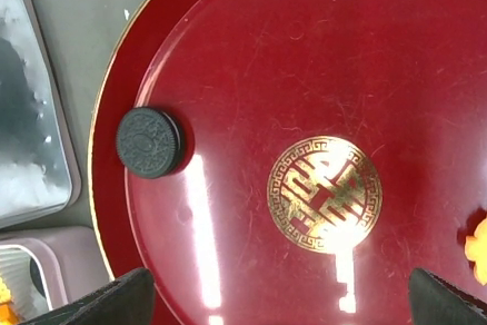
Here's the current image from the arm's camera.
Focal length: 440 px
[INFO] lateral move to align with the red plate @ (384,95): right by 5.6 cm
[INFO] measured fingertip distance to the black round @ (149,139): 16.6 cm
[INFO] the red plate approach depth from the fingertips: 12.8 cm
